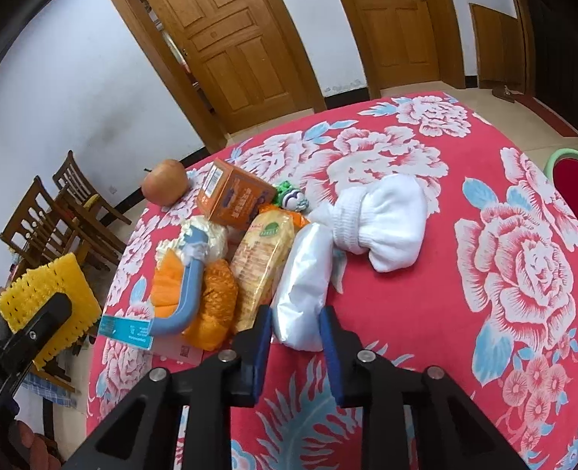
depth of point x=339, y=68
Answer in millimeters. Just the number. 1337
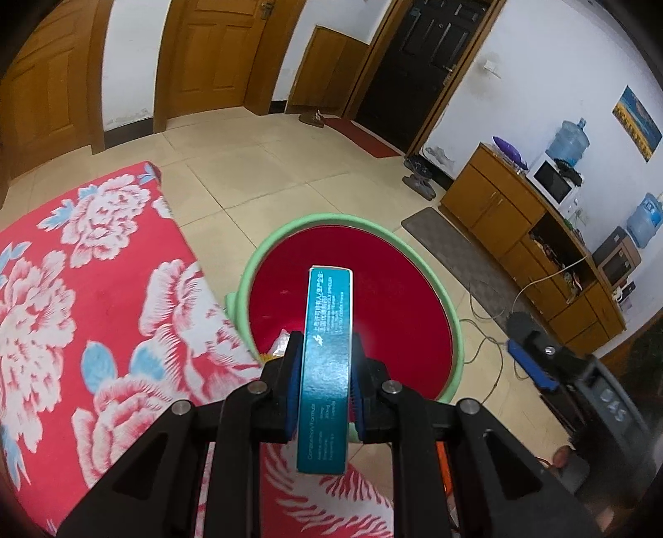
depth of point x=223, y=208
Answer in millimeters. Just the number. 1006
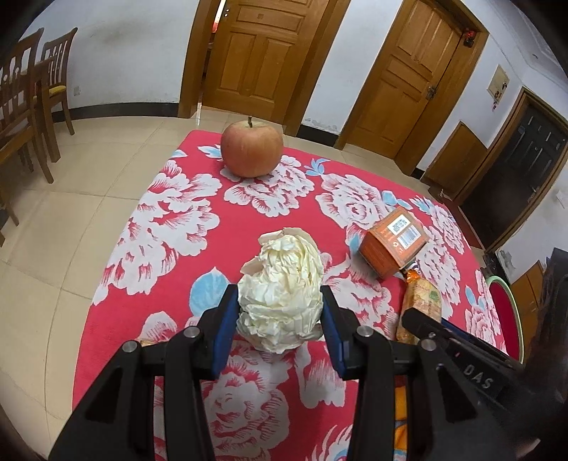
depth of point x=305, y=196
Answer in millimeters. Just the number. 251
